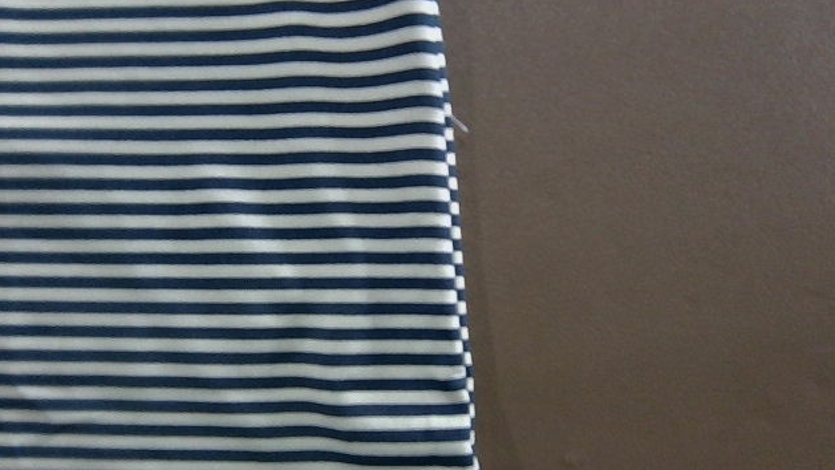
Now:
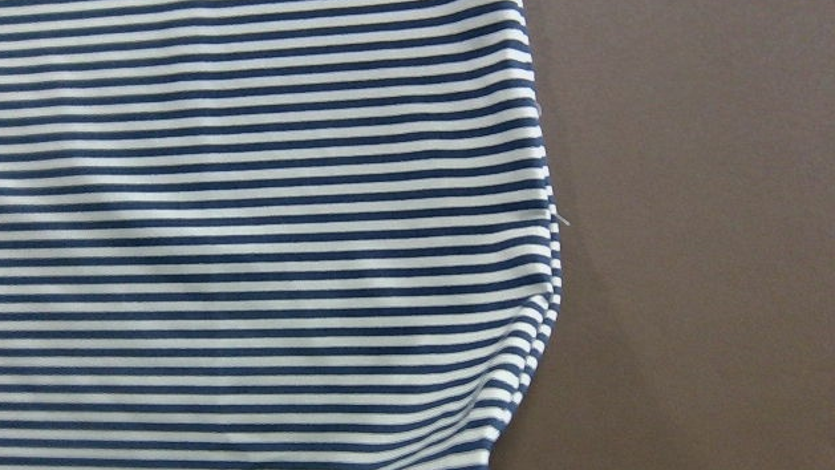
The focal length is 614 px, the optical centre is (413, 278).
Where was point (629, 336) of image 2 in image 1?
[579, 259]
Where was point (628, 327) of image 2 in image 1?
[578, 248]
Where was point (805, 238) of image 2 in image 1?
[788, 142]
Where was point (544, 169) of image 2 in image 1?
moved
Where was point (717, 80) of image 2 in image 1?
out of view
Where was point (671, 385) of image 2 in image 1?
[627, 319]
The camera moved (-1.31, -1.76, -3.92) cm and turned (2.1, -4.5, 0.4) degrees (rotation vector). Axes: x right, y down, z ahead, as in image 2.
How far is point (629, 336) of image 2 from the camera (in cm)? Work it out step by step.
Same point in image 1: (579, 259)
Lens distortion: small
Corrected for the turn = (579, 259) rotated by (-2.1, 4.5, -0.4) degrees = (632, 280)
Shift in y = 280 - 336 = -56 px
Pixels from centre = 280 - 278 = 2 px
Depth = (focal length * move down - pixels from centre * move ahead) / shift = (614 * (-1.76) - 2 * (-3.92)) / (-56) = (-1080.64 - (-7.84)) / (-56) = -1072.8 / (-56) = 19.2 cm
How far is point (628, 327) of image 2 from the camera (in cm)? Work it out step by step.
Same point in image 1: (578, 248)
Lens distortion: small
Corrected for the turn = (578, 248) rotated by (-2.1, 4.5, -0.4) degrees = (631, 269)
Shift in y = 269 - 327 = -58 px
Pixels from centre = 269 - 278 = -9 px
Depth = (focal length * move down - pixels from centre * move ahead) / shift = (614 * (-1.76) - (-9) * (-3.92)) / (-58) = (-1080.64 - 35.28) / (-58) = -1115.92 / (-58) = 19.2 cm
